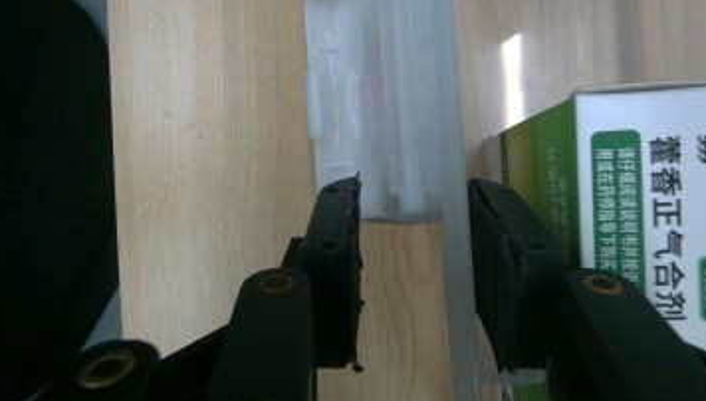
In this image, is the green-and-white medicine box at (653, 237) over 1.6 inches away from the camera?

yes

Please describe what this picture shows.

A black two-fingered gripper is positioned around the edge of a translucent plastic container on a light wooden surface, with a printed box to the right.

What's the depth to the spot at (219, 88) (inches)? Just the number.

7

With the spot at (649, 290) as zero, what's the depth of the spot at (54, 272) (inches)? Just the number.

7

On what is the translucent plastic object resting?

The translucent plastic object is resting on a surface with a wood-grain appearance.

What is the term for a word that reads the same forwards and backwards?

Such a word is called a palindrome.

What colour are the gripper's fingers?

Black

